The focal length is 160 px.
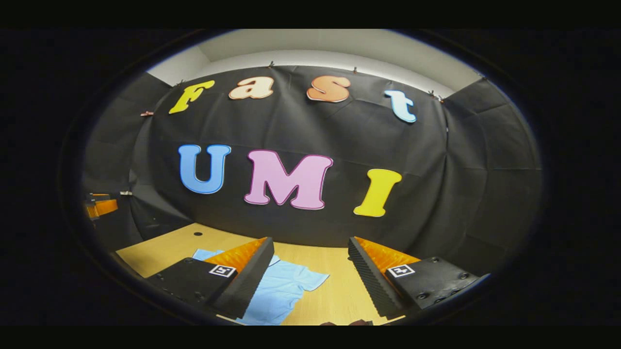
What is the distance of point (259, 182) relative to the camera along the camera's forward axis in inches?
27.92

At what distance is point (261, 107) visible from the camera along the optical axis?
66.5 centimetres

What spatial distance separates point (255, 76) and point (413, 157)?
100.4cm

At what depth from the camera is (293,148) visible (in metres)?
0.686

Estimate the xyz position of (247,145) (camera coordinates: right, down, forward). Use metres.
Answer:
(-0.314, -0.185, 0.695)

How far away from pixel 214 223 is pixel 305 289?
635mm

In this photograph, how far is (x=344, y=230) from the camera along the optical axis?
2.443 ft

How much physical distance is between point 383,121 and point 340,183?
1.353ft

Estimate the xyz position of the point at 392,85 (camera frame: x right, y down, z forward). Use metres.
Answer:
(0.461, -0.598, 0.638)

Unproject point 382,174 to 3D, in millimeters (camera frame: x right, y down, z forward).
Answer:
(340, -20, 689)

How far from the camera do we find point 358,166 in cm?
68.6

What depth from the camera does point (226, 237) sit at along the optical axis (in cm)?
79.8

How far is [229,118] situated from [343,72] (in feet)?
2.185

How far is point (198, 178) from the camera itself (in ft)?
2.079

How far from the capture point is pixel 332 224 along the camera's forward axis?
74.0 cm

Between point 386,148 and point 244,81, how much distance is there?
0.865m

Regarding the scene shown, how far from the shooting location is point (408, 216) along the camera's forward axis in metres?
0.718

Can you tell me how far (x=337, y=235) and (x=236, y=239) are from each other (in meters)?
0.612
